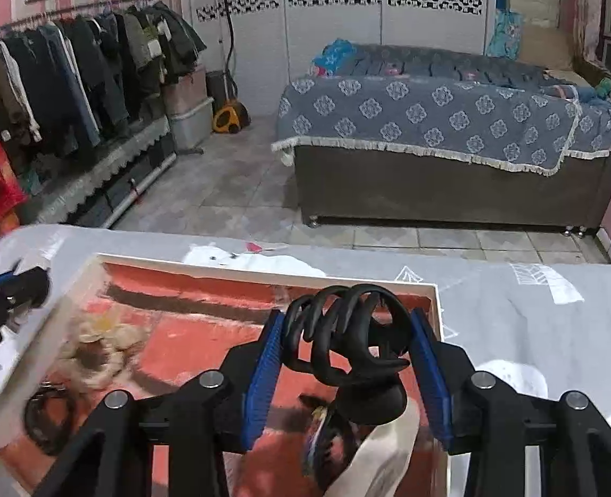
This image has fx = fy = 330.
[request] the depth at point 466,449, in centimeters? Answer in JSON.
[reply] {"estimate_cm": 6}
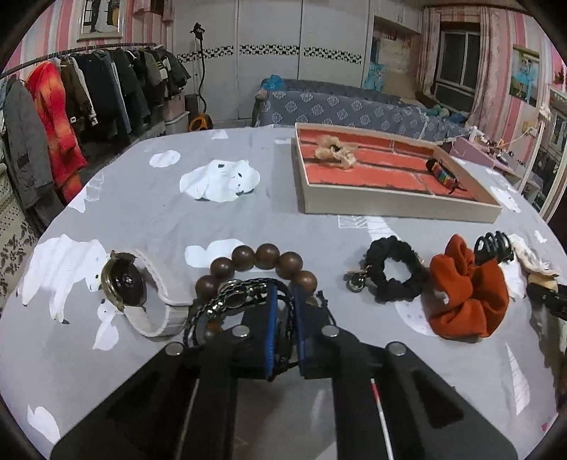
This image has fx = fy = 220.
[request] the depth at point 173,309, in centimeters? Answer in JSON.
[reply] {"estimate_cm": 11}
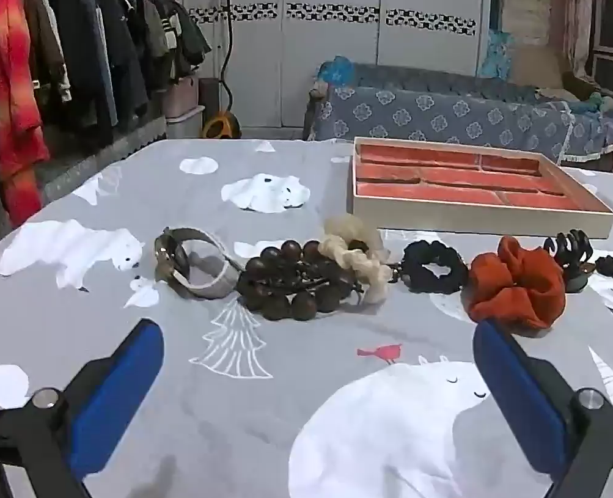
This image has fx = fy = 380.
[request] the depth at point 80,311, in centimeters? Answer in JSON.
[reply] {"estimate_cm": 26}
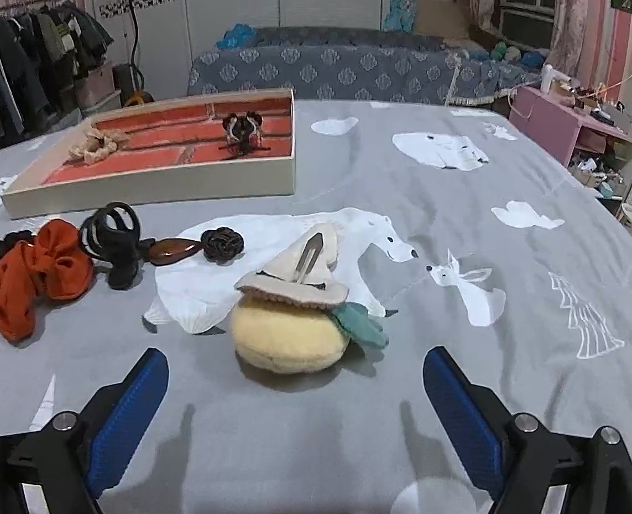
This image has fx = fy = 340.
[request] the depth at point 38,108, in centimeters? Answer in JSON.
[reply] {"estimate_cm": 130}
